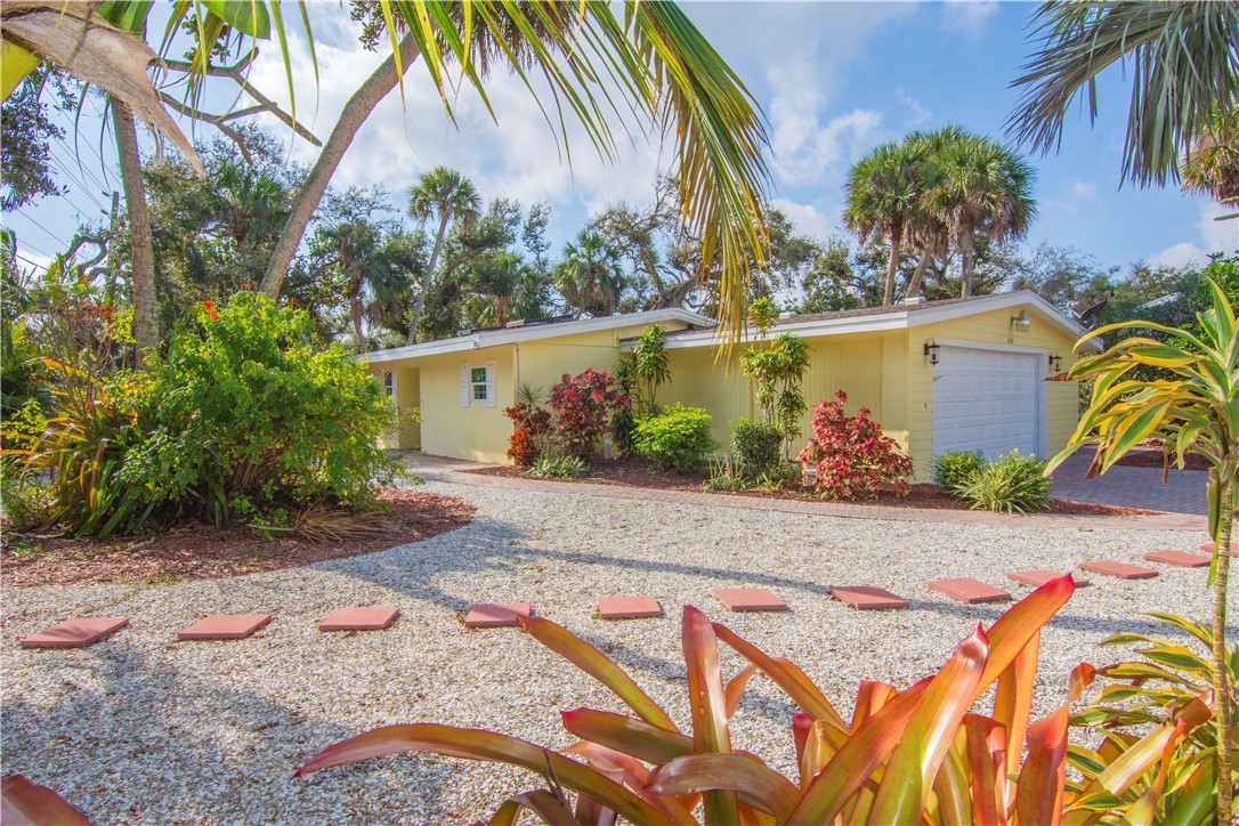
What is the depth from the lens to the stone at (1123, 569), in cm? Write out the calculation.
Edges: (1081, 563), (1155, 576)
Actual size across the line of sight ≈ 63.9 cm
Apparent size = √((1155 - 1081)² + (576 - 563)²) = 75 px
Focal length ≈ 650 px
Depth = focal length × actual size / apparent size = 650 × 63.9 / 75 = 553.8 cm
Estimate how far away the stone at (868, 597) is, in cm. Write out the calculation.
Edges: (832, 598), (904, 598)
Actual size across the line of sight ≈ 53.2 cm
Apparent size = 904 - 832 = 72 px
Depth = focal length × actual size / apparent size = 650 × 53.2 / 72 = 480.3 cm
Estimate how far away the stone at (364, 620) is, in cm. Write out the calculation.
Edges: (323, 619), (397, 618)
Actual size across the line of sight ≈ 49.8 cm
Apparent size = √((397 - 323)² + (619 - 618)²) = 74 px
Depth = focal length × actual size / apparent size = 650 × 49.8 / 74 = 437.4 cm
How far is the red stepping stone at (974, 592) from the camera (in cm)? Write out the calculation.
Edges: (930, 589), (1004, 590)
Actual size across the line of sight ≈ 56.3 cm
Apparent size = √((1004 - 930)² + (590 - 589)²) = 74 px
Depth = focal length × actual size / apparent size = 650 × 56.3 / 74 = 494.5 cm
